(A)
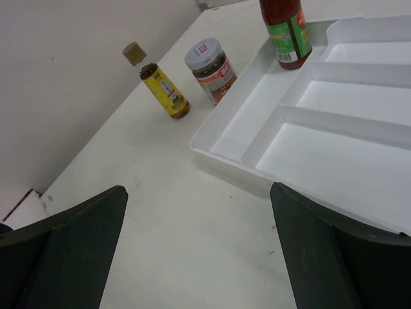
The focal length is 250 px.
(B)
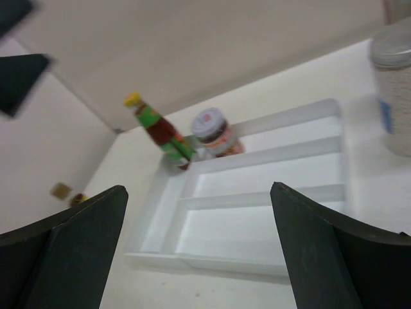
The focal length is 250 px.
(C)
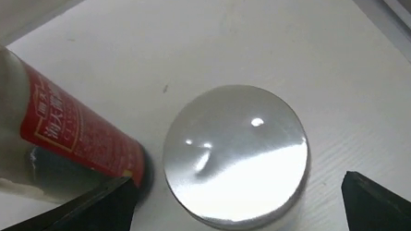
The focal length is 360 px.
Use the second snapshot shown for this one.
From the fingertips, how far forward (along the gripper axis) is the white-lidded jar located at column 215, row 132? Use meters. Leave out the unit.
0.22
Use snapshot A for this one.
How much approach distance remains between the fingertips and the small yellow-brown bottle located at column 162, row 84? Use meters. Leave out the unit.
0.29
